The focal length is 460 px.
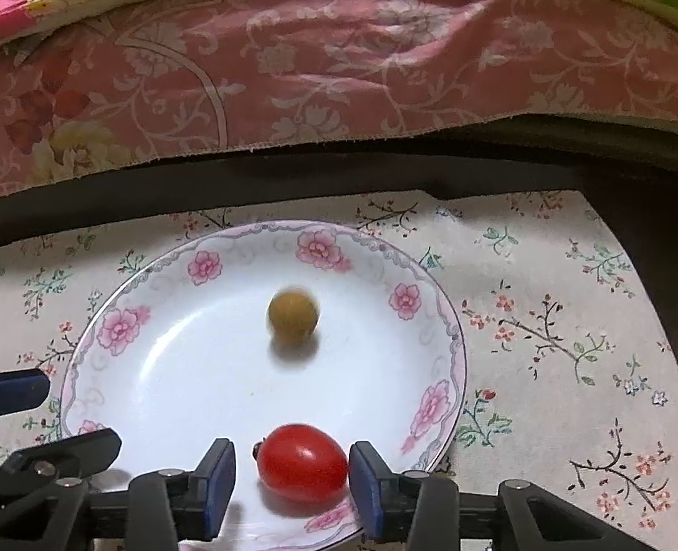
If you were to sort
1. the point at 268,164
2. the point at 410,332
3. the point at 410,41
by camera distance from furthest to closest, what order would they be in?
the point at 268,164, the point at 410,41, the point at 410,332

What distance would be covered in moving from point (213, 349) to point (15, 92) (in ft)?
0.832

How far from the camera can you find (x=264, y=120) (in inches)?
10.82

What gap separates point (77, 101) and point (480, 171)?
27.5 centimetres

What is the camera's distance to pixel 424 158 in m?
0.286

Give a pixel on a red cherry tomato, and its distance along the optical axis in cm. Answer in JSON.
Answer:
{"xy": [303, 464], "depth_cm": 14.8}

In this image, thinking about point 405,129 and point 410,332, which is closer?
point 410,332

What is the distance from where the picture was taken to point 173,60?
0.261m

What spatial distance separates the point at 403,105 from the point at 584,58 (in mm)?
123

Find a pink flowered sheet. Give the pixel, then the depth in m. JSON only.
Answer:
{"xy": [287, 73], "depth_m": 0.262}

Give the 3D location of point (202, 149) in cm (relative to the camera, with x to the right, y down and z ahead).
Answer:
(-8.6, -8.4, 28.6)

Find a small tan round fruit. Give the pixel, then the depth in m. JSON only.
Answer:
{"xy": [292, 313], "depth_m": 0.216}

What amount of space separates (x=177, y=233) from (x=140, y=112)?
0.089 m

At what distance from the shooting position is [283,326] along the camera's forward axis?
0.217m

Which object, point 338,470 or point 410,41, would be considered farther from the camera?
point 410,41

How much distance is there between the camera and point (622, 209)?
295mm

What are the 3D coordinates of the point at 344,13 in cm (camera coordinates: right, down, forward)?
(0.7, -15.7, 24.6)

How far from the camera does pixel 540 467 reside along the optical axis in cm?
17.5

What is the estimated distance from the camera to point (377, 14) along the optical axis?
24.5 centimetres

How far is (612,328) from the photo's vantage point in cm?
22.3

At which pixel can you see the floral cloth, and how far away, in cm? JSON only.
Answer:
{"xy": [566, 334], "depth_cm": 22.5}
